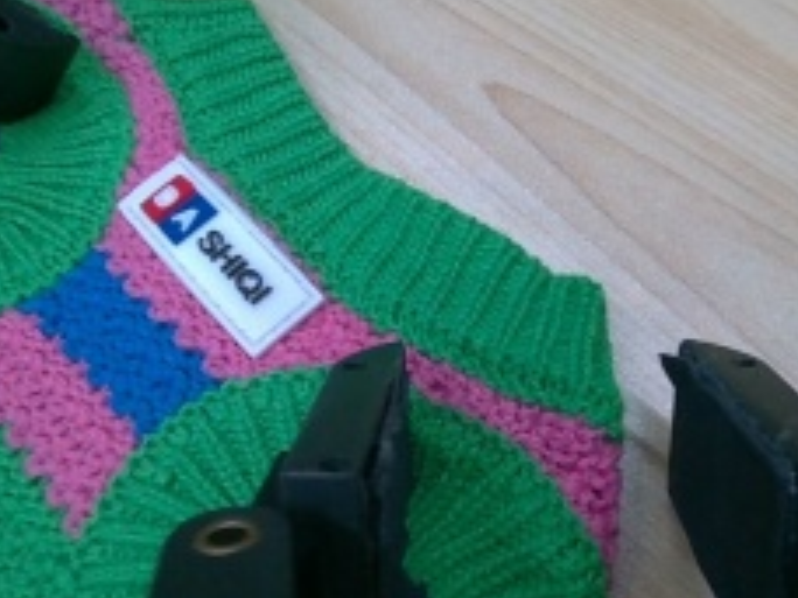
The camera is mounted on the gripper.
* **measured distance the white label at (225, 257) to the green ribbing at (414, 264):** 31 mm.
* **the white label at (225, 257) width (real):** 14 mm.
